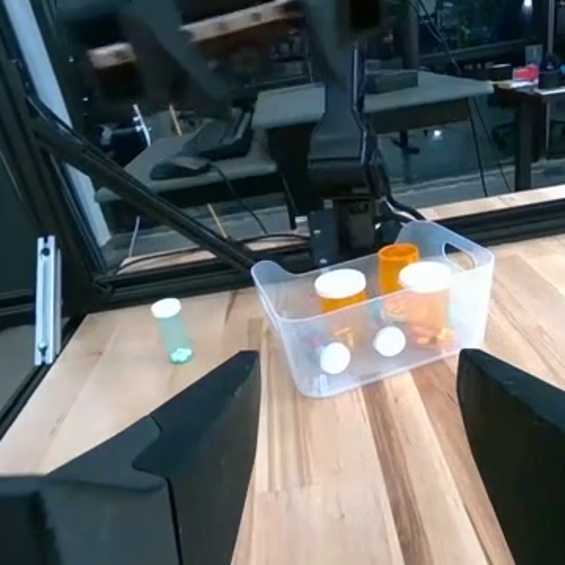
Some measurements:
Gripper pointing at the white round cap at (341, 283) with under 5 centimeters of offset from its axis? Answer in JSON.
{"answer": false}
